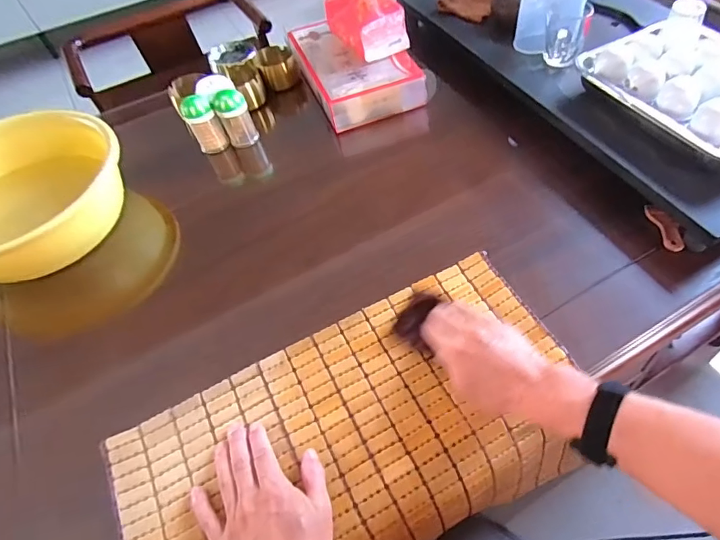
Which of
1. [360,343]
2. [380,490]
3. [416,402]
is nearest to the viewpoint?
[380,490]

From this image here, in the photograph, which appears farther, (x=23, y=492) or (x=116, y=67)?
(x=116, y=67)

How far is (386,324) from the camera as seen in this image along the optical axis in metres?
0.560

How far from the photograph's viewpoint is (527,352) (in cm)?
42.5

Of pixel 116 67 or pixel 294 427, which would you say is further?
pixel 116 67

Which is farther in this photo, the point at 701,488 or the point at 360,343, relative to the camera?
the point at 360,343

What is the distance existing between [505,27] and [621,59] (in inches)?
10.28

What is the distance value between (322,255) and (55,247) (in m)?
0.356

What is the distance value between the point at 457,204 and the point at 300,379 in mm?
320

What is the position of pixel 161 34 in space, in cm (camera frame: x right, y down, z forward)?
(-59.0, -71.6, 154.9)

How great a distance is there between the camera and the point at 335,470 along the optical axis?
473mm

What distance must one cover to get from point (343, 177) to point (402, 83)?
0.203 m

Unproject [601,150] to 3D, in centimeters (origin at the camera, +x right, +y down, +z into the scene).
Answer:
(33.2, -16.3, 60.1)

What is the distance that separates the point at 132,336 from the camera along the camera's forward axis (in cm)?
64.4

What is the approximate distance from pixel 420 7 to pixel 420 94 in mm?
245

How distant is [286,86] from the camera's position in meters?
0.923

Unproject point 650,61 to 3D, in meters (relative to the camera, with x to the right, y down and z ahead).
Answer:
(0.416, -0.299, 0.622)

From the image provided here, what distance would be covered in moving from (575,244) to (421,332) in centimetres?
25.4

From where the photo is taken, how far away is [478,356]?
1.432 feet

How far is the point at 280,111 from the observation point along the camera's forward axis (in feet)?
3.103

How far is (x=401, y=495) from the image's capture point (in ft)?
1.464

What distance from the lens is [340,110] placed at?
78.9 cm

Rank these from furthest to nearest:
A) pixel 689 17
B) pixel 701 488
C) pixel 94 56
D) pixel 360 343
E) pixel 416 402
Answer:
pixel 94 56 → pixel 689 17 → pixel 360 343 → pixel 416 402 → pixel 701 488
